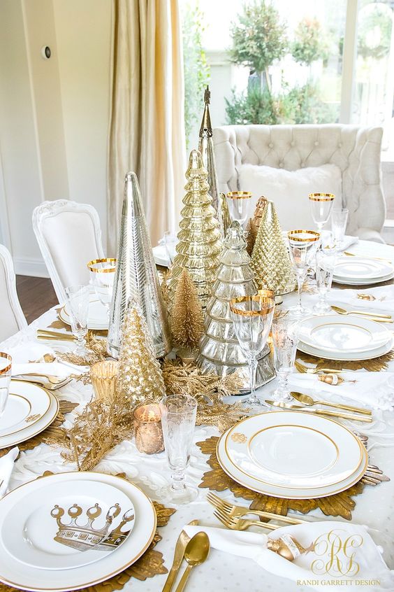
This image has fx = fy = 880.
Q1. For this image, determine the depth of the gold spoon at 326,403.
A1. Around 5.9 ft.

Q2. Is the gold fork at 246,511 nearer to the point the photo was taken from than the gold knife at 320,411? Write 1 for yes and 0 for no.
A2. 1

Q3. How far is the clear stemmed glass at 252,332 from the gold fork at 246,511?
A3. Around 1.3 ft.

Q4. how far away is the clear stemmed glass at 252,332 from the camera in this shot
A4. Around 5.7 ft.

